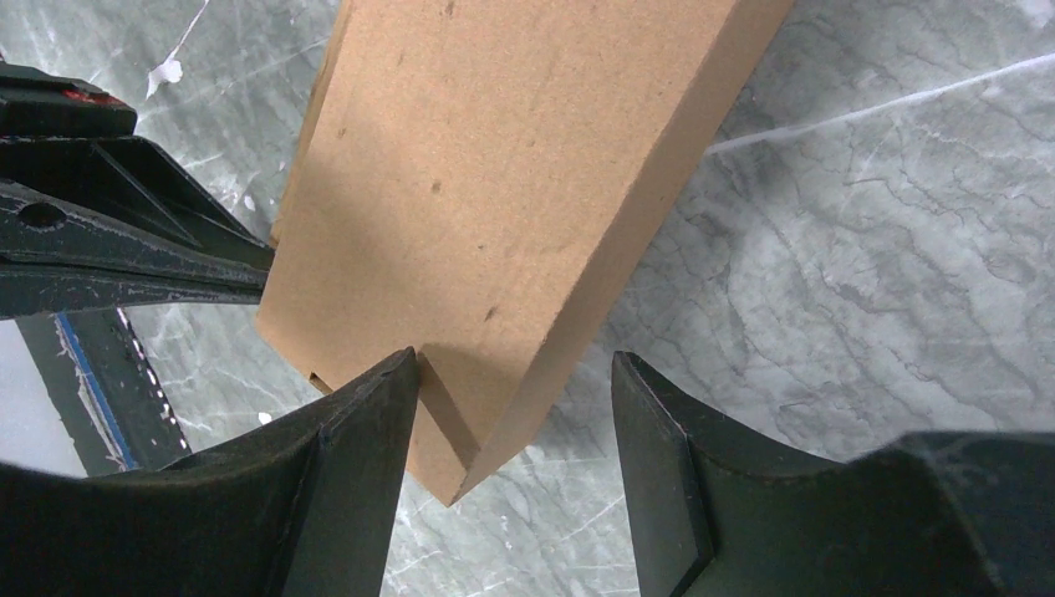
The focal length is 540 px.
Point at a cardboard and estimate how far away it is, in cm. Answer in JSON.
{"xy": [521, 117], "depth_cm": 12.5}
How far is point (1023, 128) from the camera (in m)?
0.124
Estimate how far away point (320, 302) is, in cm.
16.3
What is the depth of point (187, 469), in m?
0.069
